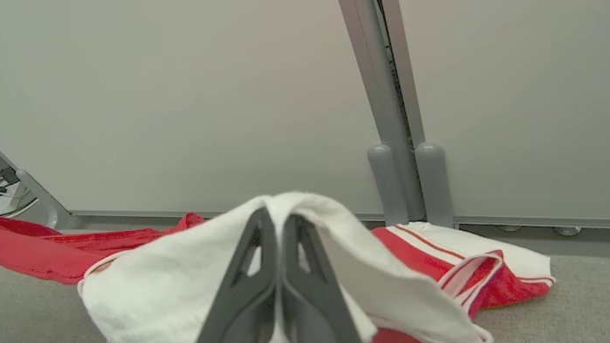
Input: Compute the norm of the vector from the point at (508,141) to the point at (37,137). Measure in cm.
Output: about 96.2cm
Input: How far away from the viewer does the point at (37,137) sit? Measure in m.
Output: about 0.946m
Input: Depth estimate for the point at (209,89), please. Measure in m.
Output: about 0.674m
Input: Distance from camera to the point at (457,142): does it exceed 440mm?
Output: yep
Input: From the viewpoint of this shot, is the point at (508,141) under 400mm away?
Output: nope
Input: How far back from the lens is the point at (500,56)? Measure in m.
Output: about 0.496m
